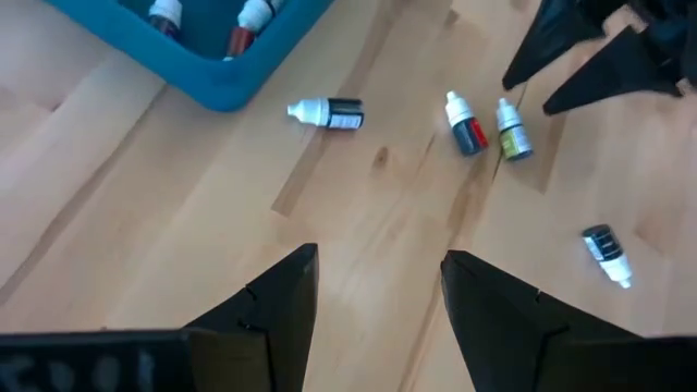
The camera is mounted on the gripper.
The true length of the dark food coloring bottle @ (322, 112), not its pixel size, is 48 mm.
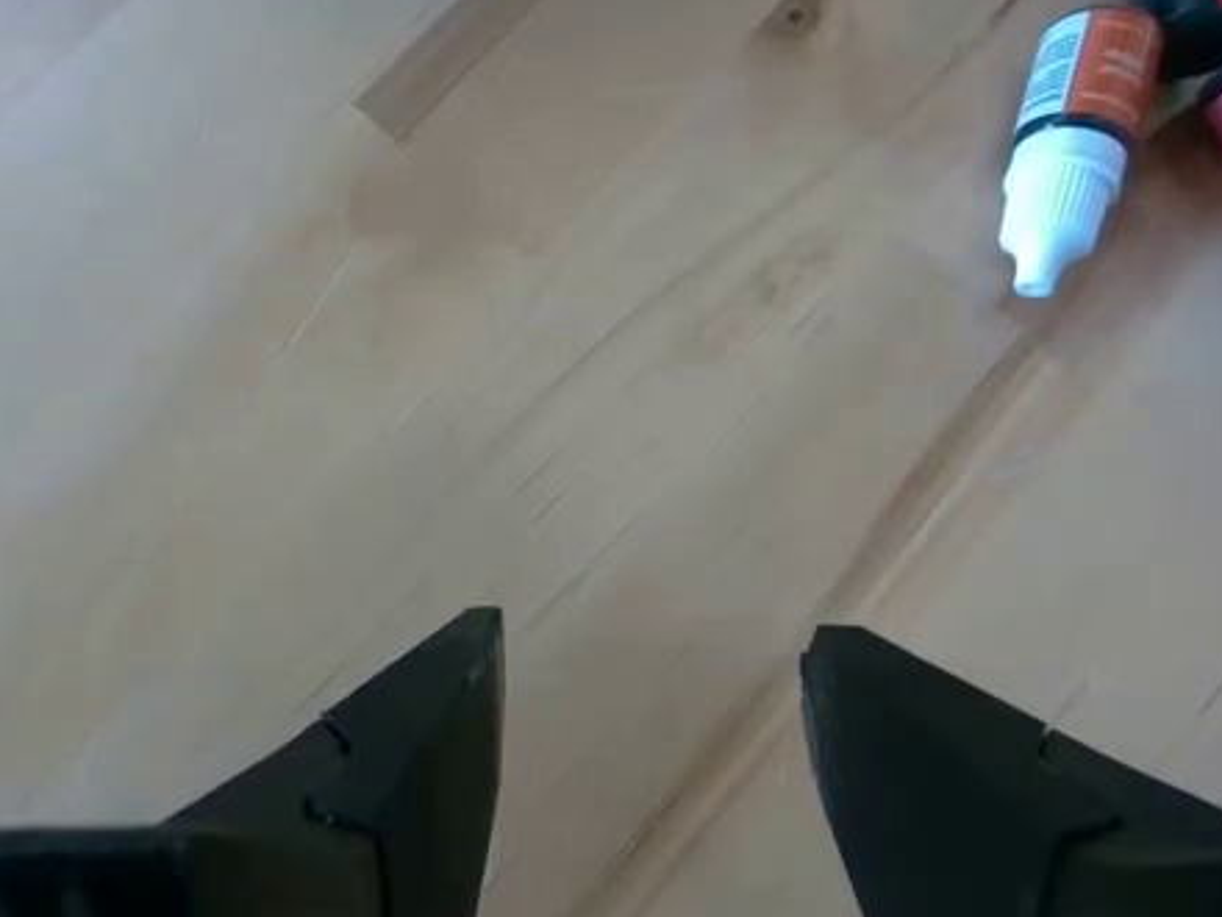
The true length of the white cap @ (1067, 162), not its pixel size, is 27 mm.
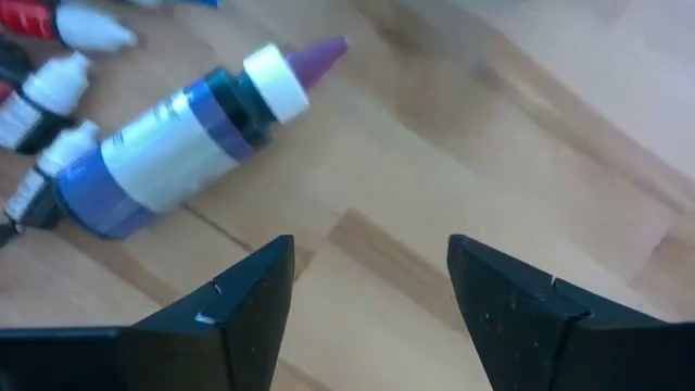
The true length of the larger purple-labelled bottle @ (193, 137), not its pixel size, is 132 mm.
